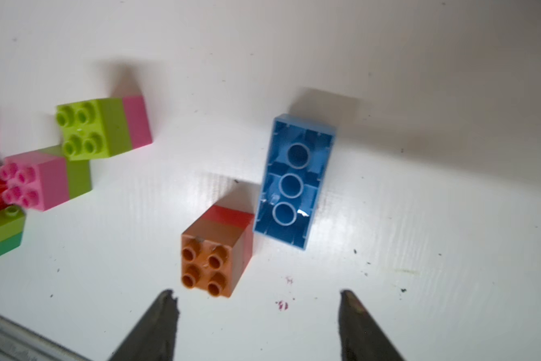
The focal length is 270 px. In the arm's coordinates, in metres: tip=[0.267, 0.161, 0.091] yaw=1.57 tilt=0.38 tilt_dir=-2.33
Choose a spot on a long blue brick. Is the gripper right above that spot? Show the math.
Long blue brick: at (294, 182)
Spot straight below the gripper: (286, 234)
Error right in the picture ≈ 0.004 m
Error up in the picture ≈ 0.028 m
Picture right, in the arm's axes = (cos(yaw), sin(yaw)) = (cos(1.57), sin(1.57)) = (0.001, 1.000)
Picture up, in the arm's axes = (-sin(yaw), cos(yaw)) = (-1.000, 0.001)
Move = error right × picture right + error up × picture up = 0.004 × (0.001, 1.000) + 0.028 × (-1.000, 0.001) = (-0.028, 0.004) m
Target = tip + move = (0.267, 0.161) + (-0.028, 0.004) = (0.239, 0.165) m
Length of the move = √((-0.028)² + 0.004²) = 0.028 m
Lined up (within 0.02 m)? 0.028 ≥ 0.02, so no
